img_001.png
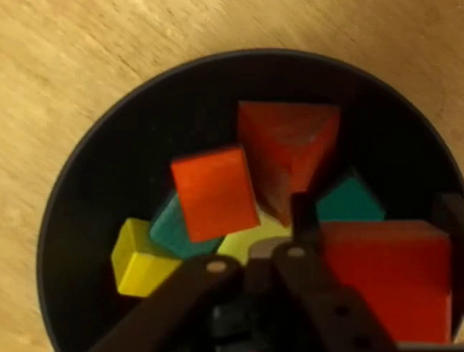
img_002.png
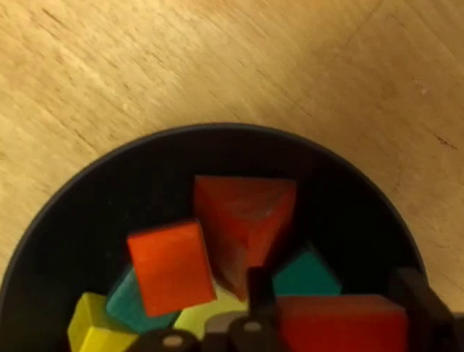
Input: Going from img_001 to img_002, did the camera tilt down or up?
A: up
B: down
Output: A
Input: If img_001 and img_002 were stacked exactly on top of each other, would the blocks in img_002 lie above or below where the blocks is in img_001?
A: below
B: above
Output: A
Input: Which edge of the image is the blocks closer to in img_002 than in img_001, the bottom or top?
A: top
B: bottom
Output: B
